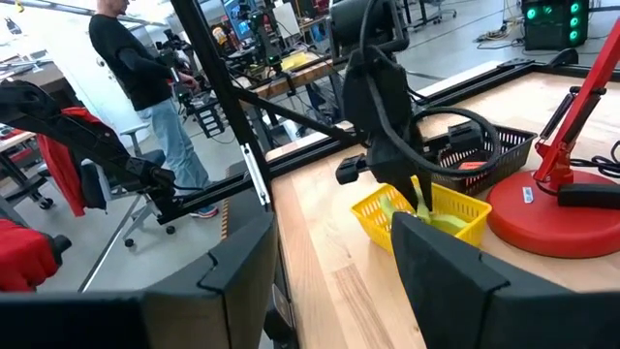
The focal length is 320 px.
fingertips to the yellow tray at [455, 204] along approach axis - 271 mm
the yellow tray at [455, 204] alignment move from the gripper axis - 180 mm right, then 125 mm down
